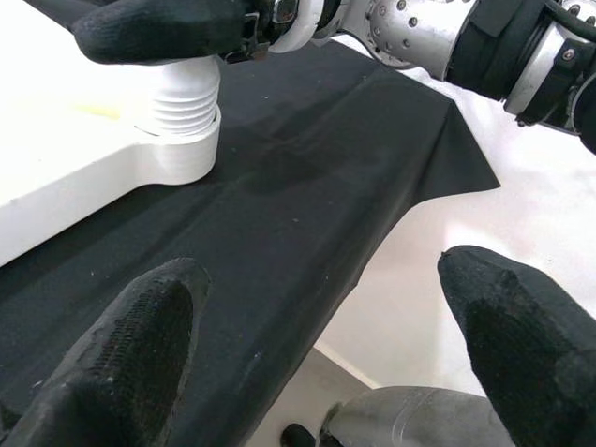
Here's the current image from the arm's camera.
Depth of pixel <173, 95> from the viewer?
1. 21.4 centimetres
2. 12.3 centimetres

1

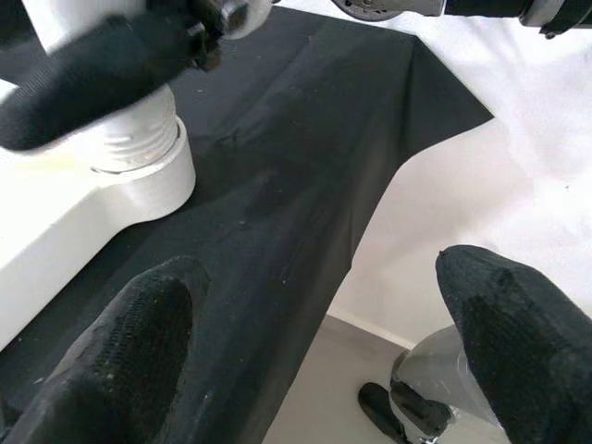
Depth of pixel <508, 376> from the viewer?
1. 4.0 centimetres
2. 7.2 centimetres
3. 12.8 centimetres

2

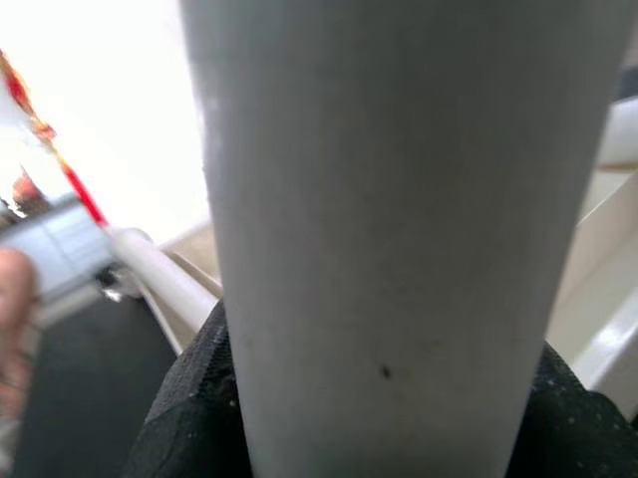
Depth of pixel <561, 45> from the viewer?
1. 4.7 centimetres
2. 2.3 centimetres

1

